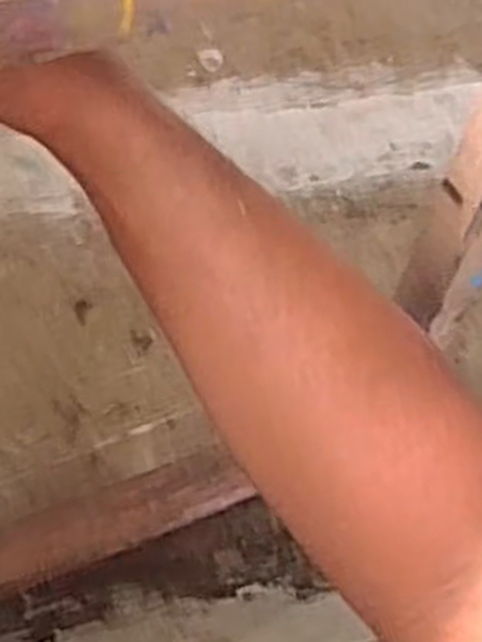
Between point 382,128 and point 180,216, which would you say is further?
point 382,128

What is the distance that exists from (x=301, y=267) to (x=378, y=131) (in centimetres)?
55.8

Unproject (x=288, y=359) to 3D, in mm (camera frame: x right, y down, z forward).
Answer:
(18, 14, 405)

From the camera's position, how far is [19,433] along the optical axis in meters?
0.79

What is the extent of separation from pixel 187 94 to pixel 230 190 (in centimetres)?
54.1

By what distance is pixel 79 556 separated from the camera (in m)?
0.71

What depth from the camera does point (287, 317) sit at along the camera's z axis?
0.40 m

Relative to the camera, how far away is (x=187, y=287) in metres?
0.42

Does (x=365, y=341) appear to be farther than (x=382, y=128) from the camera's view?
No

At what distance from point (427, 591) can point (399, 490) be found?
0.04 meters

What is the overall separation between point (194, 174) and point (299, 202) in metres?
0.49

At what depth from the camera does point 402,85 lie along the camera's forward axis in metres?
0.95

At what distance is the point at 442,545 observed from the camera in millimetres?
398

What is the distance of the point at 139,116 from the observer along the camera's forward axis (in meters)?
0.40

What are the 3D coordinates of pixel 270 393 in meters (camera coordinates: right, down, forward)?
(0.011, 0.027, 0.409)

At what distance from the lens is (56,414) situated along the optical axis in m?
0.80

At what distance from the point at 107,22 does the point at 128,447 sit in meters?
0.49

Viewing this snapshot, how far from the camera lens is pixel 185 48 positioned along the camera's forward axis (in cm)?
95.6

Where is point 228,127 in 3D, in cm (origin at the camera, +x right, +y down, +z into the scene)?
(-1.1, -17.3, 93.0)

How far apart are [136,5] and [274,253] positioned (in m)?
0.11
